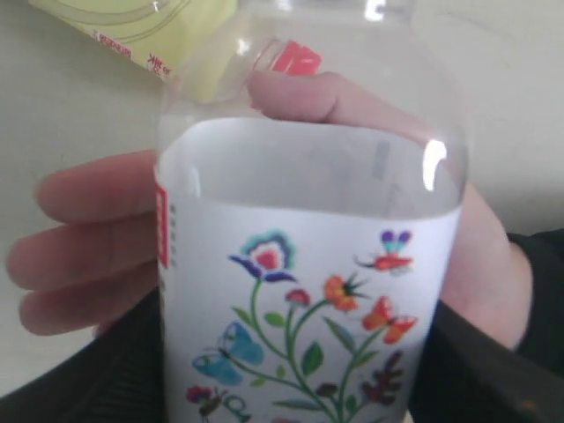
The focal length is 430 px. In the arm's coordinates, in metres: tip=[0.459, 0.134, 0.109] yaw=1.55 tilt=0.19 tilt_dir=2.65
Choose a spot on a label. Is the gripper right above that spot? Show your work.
Label: at (308, 291)
Going straight down, the gripper lands at: (259, 209)
Error right in the picture ≈ -0.003 m
Error up in the picture ≈ 0.027 m (as if seen from straight overhead; perspective puts the point's pixel below the landing spot)
Picture right, in the arm's axes = (cos(yaw), sin(yaw)) = (cos(1.55), sin(1.55)) = (0.021, 1.000)
Picture up, in the arm's axes = (-sin(yaw), cos(yaw)) = (-1.000, 0.021)
Move = error right × picture right + error up × picture up = -0.003 × (0.021, 1.000) + 0.027 × (-1.000, 0.021) = (-0.027, -0.002) m
New position = tip + move = (0.459, 0.134) + (-0.027, -0.002) = (0.432, 0.132) m
Length of the move = √((-0.027)² + (-0.002)²) = 0.027 m
Lined up (within 0.02 m)? 0.027 ≥ 0.02, so no
